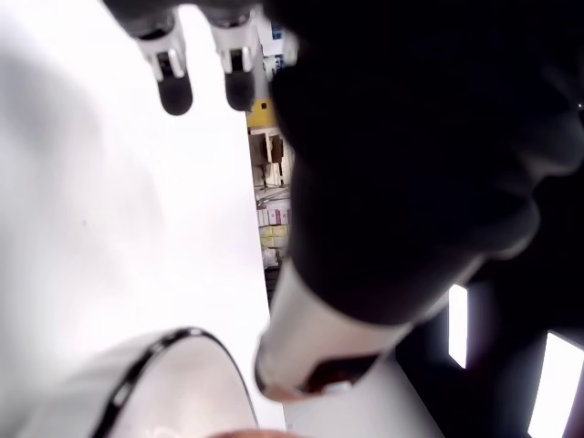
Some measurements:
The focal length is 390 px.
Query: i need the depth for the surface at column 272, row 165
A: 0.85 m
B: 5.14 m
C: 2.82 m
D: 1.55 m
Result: C: 2.82 m
